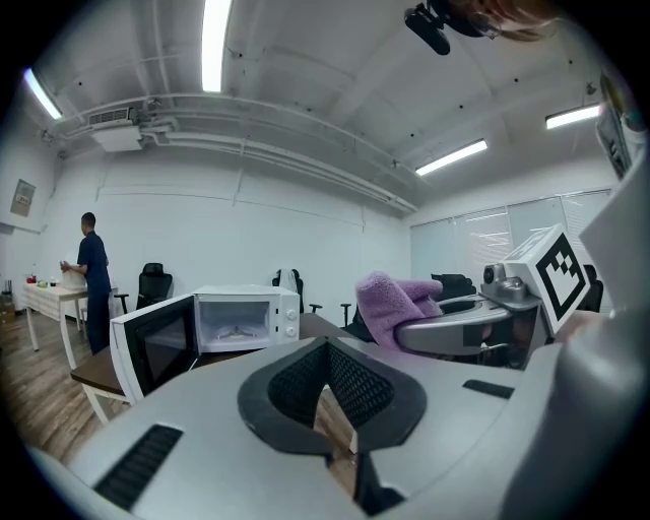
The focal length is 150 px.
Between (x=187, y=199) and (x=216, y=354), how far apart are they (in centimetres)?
241.7

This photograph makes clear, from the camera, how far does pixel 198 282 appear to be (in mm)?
1807

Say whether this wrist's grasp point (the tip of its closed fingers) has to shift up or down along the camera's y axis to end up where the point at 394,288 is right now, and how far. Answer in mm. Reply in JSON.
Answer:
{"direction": "up", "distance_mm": 29}

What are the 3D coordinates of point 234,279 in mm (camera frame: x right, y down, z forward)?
(-1333, 272, 2045)

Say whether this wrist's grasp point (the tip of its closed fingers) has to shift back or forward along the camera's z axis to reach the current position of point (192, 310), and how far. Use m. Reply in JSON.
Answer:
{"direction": "forward", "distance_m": 0.328}

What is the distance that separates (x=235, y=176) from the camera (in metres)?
2.084

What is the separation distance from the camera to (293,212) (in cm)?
251.1

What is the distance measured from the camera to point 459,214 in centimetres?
248.2

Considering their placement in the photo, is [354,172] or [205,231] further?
[354,172]

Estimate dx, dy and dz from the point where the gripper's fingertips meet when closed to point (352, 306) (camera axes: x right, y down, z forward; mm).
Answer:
(538, 835, 2819)

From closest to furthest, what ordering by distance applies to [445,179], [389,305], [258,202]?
1. [389,305]
2. [258,202]
3. [445,179]

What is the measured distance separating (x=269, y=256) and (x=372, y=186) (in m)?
2.206

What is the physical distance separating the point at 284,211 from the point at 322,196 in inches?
32.59

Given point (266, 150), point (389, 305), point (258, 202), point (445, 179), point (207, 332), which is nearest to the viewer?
point (389, 305)

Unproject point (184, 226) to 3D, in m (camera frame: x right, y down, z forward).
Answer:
(-2.031, -0.496, 1.725)

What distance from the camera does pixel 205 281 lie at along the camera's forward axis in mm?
1858

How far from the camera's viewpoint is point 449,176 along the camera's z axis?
263.0 cm

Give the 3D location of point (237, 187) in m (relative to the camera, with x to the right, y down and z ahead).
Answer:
(-1.395, -1.174, 2.099)

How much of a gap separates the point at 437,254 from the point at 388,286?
3.712 meters

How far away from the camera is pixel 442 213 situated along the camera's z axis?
9.309 ft

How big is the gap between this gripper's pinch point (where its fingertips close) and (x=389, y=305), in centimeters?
5.3

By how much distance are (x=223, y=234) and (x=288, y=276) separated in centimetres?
117.0

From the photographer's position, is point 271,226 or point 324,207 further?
point 324,207

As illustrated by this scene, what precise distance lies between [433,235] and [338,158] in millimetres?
2644

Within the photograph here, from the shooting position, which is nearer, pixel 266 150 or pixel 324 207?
pixel 266 150

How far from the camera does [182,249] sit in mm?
1710

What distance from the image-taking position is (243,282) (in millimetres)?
2103
